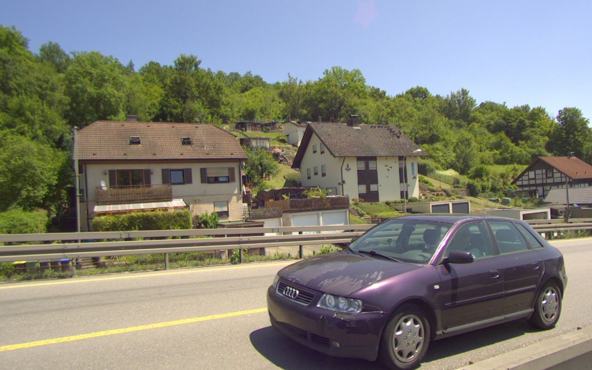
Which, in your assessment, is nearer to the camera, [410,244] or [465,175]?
[410,244]

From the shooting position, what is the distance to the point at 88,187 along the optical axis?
26874 mm

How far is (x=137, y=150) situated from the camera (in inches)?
1132

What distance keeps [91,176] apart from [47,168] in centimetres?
489

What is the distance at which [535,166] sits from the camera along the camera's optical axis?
64504 mm

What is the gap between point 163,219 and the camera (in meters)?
25.2

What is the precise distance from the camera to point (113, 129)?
30.6 metres

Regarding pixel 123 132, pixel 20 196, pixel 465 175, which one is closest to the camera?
pixel 20 196

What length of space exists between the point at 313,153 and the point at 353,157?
20.1ft

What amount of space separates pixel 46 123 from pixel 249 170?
2377cm

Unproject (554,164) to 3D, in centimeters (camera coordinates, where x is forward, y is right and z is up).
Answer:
(6210, 4270, 321)

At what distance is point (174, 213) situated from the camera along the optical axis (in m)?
25.5

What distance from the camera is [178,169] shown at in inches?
1344

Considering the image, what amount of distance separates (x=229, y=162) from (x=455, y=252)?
28390 mm

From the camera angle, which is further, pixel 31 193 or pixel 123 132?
pixel 123 132

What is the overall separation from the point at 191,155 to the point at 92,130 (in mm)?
8156

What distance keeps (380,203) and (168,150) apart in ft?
80.6

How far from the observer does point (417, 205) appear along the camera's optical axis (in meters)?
39.9

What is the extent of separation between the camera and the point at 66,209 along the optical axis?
3420 centimetres

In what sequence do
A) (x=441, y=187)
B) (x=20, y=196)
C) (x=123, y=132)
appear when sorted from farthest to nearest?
1. (x=441, y=187)
2. (x=123, y=132)
3. (x=20, y=196)

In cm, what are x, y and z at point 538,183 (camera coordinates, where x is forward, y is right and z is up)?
(6426, 4138, 26)

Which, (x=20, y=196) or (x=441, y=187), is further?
(x=441, y=187)

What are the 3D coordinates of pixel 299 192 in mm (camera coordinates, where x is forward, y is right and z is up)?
(40210, 342, -763)
